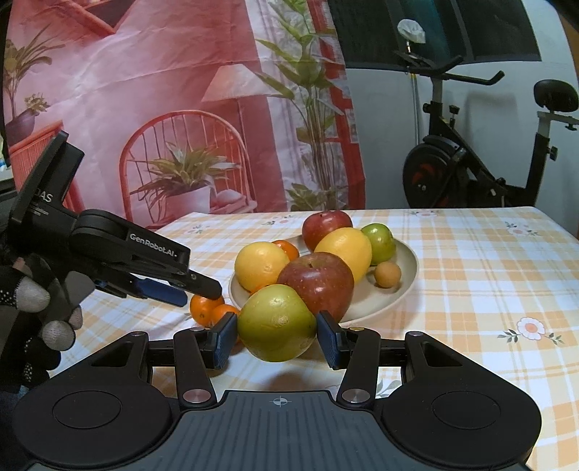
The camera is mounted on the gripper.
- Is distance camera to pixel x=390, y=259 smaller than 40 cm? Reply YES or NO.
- YES
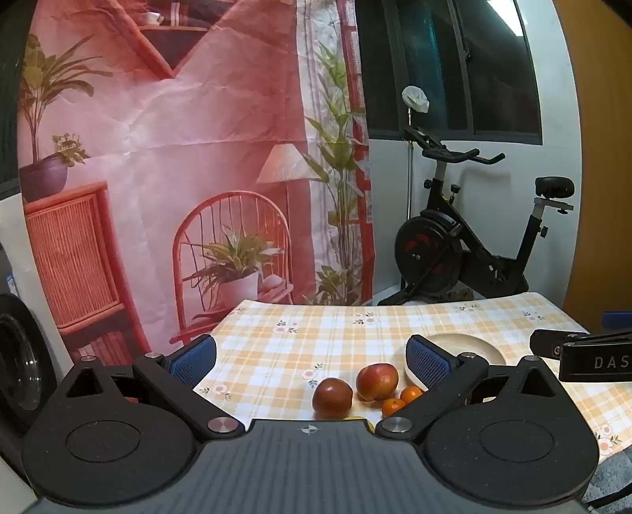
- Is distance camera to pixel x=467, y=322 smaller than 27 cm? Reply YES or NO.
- NO
